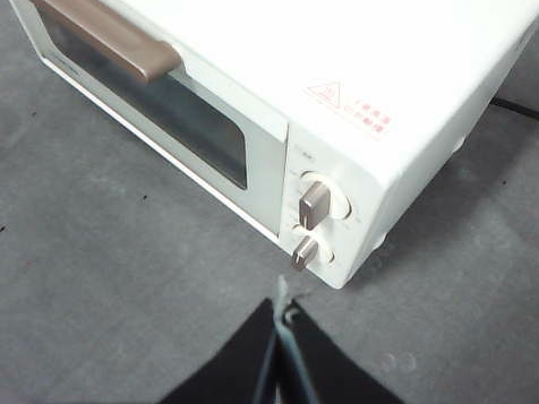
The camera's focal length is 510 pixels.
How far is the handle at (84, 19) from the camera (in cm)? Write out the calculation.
True span ≈ 2.4 cm
Edges: (75, 33), (99, 1)
Span in pixels = √((99 − 75)² + (33 − 1)²) = 40 px
Distance from the camera = focal length × true span / span in pixels = 510 × 2.4 / 40 = 30.6 cm
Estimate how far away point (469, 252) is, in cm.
45.6
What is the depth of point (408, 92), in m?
0.273
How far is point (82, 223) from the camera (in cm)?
44.7
